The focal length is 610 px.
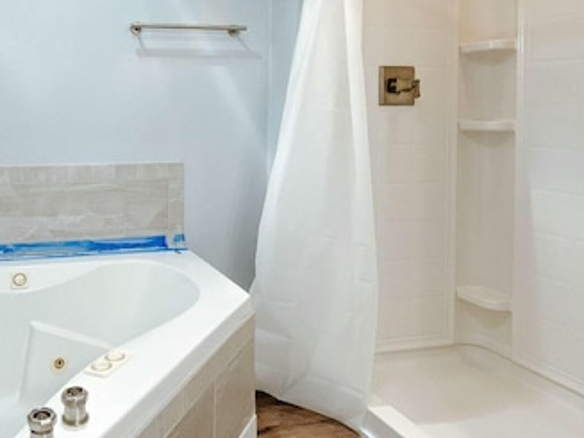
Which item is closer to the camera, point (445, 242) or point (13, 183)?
point (13, 183)

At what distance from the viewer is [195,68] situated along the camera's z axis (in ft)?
8.14

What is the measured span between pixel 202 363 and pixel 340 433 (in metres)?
0.86

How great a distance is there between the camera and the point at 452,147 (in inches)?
110

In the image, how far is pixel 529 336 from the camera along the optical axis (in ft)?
8.67

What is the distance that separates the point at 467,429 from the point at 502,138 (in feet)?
3.89

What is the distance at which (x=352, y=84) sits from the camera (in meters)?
2.19

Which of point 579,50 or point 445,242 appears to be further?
point 445,242

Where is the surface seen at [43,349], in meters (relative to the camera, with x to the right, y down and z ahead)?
(-0.82, 0.42, 2.06)

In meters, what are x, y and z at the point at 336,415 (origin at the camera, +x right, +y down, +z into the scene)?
(0.15, 0.69, 2.33)

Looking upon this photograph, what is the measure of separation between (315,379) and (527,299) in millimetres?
959

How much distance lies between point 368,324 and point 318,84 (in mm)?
874

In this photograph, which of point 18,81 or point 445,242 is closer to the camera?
point 18,81

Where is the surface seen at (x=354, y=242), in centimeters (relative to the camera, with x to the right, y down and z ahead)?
(22, 7, 223)

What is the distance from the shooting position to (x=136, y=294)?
89.3 inches

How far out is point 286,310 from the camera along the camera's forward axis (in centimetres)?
237

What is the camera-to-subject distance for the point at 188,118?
98.7 inches

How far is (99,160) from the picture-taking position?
242 centimetres

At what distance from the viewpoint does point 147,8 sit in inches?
93.3

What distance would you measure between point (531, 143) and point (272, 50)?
3.71 feet

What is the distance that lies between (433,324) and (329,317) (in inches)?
30.9
